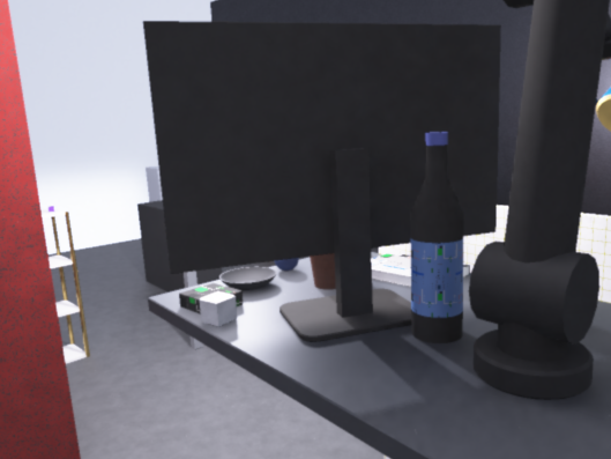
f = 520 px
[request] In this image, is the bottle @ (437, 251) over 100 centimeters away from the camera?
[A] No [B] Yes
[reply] [A]
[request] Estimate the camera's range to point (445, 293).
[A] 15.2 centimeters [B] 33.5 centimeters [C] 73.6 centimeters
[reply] [C]
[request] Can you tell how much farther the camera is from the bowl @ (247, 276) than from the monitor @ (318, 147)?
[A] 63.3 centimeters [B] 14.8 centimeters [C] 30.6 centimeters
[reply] [C]
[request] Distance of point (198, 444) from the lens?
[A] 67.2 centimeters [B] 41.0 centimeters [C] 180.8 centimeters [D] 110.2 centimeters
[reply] [C]
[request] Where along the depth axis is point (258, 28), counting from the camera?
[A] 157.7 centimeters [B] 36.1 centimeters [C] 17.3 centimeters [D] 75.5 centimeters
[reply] [D]
